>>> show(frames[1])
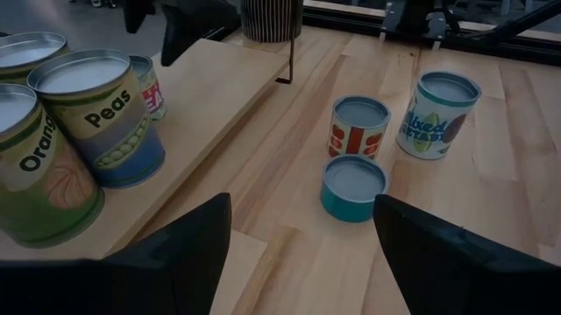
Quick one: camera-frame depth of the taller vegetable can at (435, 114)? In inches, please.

12.3

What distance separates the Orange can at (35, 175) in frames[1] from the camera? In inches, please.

7.3

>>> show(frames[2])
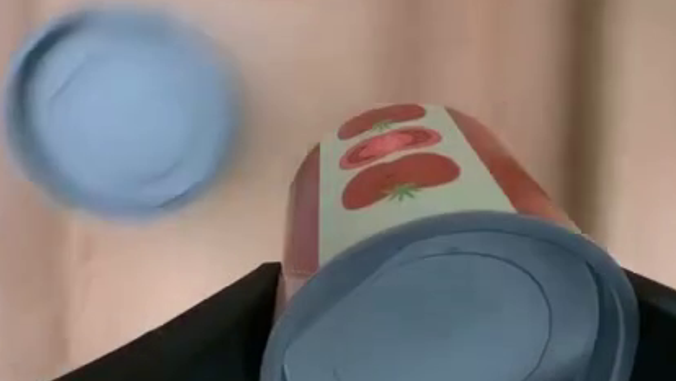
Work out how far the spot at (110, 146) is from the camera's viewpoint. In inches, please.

6.8

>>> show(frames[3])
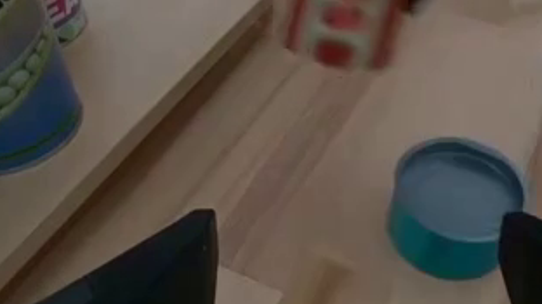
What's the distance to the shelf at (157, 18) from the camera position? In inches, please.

14.0

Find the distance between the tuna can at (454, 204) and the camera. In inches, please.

10.8

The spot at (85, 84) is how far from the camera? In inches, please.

12.3

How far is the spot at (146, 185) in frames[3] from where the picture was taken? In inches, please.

12.6

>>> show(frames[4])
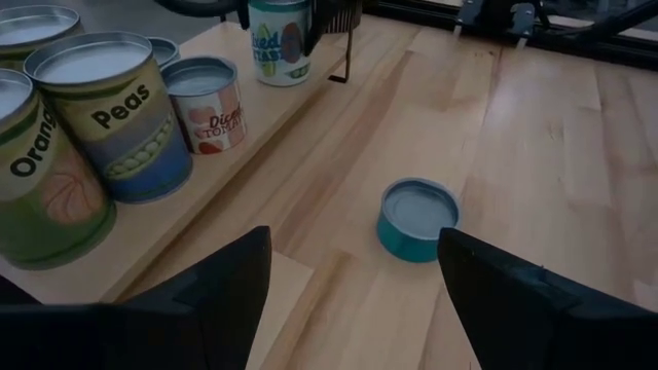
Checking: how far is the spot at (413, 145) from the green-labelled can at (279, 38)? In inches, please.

7.2

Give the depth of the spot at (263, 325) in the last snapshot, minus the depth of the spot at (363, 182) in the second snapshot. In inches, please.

6.1

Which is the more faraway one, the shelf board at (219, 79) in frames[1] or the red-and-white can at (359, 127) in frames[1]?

shelf board

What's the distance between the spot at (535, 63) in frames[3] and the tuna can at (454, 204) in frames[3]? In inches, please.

6.9

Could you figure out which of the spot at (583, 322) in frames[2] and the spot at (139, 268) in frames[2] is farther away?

spot at (139, 268) in frames[2]

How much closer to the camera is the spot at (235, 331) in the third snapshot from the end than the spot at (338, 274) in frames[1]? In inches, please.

6.8

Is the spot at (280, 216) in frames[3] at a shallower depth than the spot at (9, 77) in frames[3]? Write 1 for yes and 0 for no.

0

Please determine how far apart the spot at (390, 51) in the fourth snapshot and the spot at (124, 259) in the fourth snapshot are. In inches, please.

19.0

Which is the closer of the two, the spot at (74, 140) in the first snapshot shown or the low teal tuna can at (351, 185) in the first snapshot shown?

spot at (74, 140) in the first snapshot shown

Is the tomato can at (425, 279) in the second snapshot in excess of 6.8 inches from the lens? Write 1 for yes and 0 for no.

0

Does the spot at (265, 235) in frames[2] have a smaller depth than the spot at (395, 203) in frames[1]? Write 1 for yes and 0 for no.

0

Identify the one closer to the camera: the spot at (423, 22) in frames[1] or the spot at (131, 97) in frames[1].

spot at (131, 97) in frames[1]

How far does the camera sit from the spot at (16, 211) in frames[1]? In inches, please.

7.6

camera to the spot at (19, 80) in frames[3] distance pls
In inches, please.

9.9

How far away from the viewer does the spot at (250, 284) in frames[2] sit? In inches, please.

3.8

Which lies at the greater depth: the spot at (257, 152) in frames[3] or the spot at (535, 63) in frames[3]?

spot at (535, 63) in frames[3]

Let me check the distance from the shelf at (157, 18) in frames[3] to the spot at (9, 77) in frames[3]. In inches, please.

5.0

